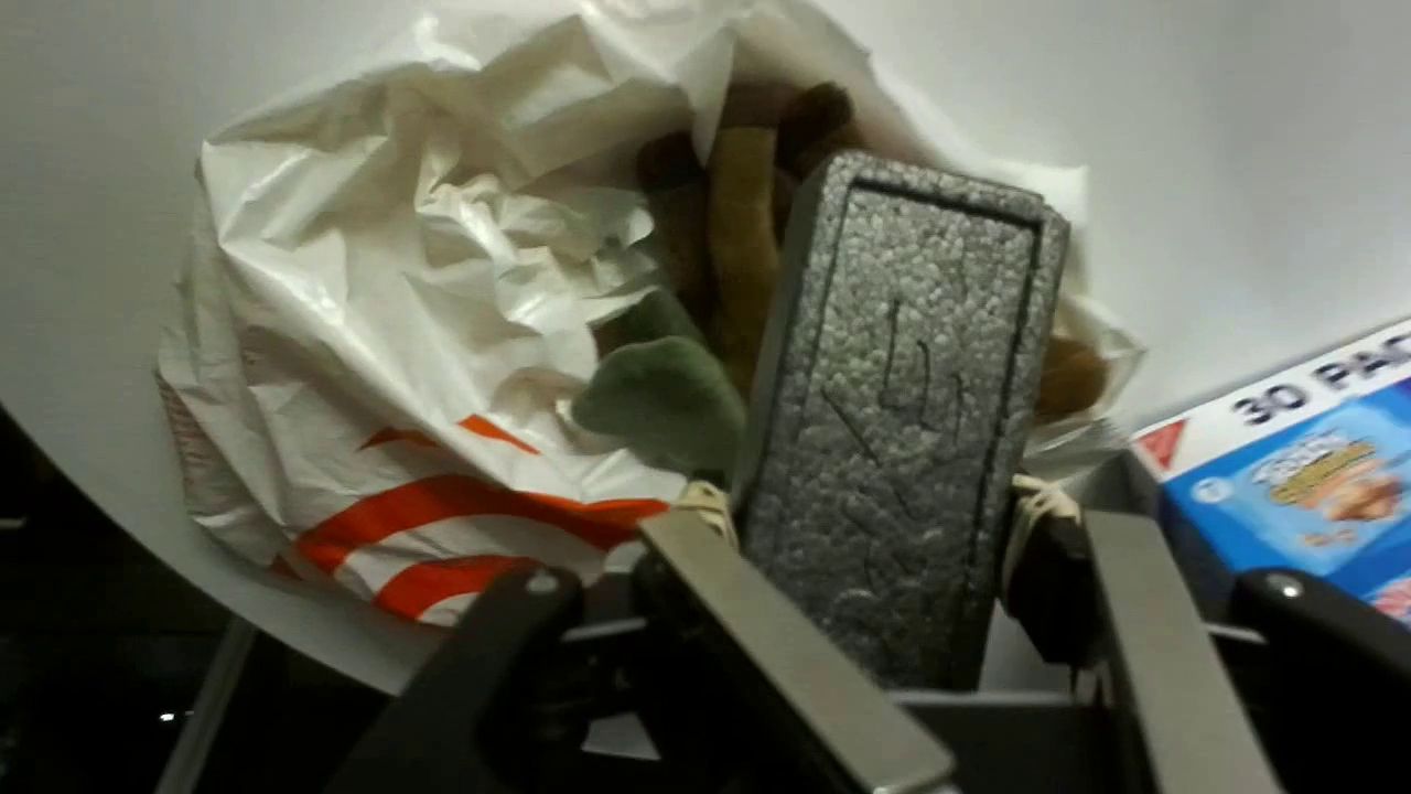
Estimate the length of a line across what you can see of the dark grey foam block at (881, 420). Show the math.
Actual size ~ 5.2 cm
Endpoints: (753, 394), (1021, 449)
Apparent size = sqrt((1021 - 753)**2 + (449 - 394)**2) = 274 px
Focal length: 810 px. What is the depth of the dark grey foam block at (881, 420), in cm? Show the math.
Distance = focal length * actual size / apparent size = 810 * 5.2 / 274 = 15.4 cm
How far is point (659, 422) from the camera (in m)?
0.34
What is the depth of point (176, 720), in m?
1.82
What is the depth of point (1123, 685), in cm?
9.5
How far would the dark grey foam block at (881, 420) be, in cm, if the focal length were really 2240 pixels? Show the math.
Distance = focal length * actual size / apparent size = 2240 * 5.2 / 274 = 42.5 cm
